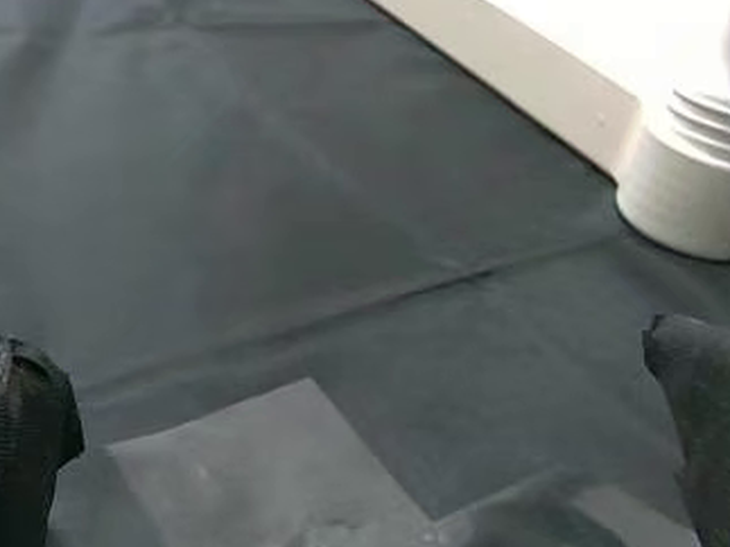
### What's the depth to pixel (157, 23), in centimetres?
I'd estimate 37.7 centimetres.

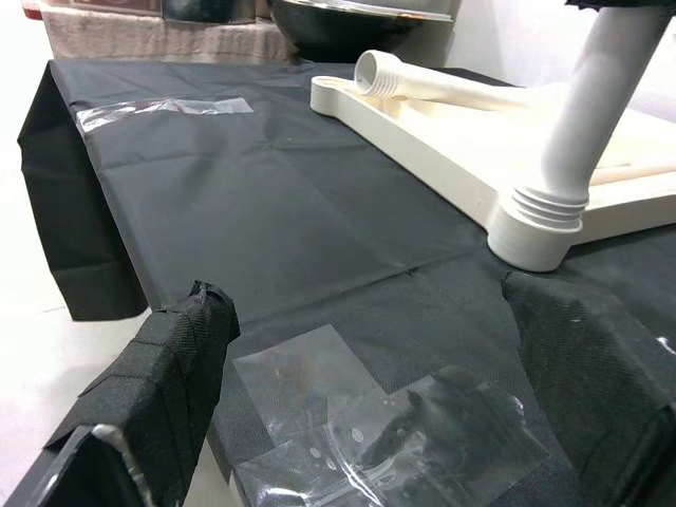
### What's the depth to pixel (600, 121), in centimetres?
I'd estimate 23.9 centimetres.

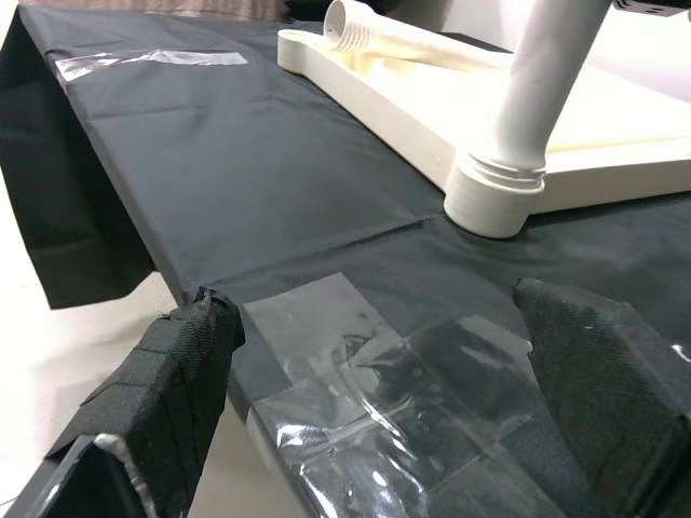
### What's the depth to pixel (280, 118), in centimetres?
I'd estimate 34.8 centimetres.

